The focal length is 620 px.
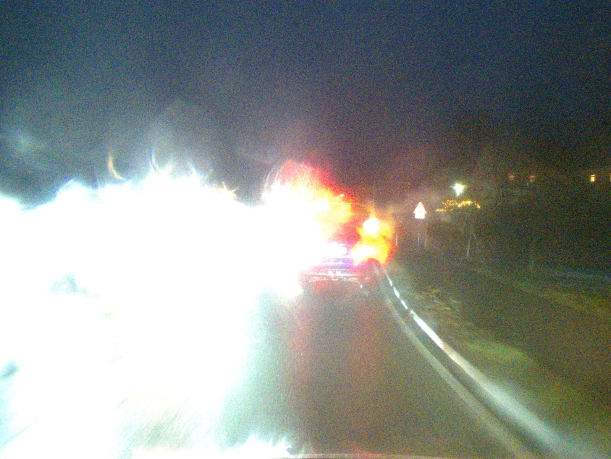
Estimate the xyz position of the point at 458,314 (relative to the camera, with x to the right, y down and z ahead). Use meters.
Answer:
(2.46, 1.30, 9.86)

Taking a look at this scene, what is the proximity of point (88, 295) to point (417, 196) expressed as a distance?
105ft

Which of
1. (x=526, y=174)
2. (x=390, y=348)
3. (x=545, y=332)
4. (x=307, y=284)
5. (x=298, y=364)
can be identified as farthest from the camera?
(x=526, y=174)

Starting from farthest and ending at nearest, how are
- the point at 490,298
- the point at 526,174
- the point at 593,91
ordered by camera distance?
the point at 526,174 > the point at 490,298 > the point at 593,91

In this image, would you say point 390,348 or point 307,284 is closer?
point 390,348

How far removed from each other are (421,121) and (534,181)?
64.5ft

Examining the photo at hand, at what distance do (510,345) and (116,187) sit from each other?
1288cm

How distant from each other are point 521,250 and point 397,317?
3728cm

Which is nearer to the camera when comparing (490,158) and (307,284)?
(307,284)

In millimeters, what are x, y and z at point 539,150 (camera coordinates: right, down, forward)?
(8688, -2807, 22792)

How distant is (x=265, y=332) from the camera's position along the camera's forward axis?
8.81 meters

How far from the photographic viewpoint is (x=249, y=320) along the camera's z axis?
10.00m

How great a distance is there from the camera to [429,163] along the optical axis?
42.0 metres

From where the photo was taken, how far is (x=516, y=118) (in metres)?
22.9

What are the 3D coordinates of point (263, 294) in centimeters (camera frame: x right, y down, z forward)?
(-96, 140, 1405)

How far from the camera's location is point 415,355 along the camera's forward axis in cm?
751

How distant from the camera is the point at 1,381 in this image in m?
6.03

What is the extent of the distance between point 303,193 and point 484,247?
39813mm

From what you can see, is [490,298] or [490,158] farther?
[490,158]

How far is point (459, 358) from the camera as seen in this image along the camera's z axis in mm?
7277

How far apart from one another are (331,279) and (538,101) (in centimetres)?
1326

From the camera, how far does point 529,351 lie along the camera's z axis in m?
6.91

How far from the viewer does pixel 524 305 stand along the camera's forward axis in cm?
1187
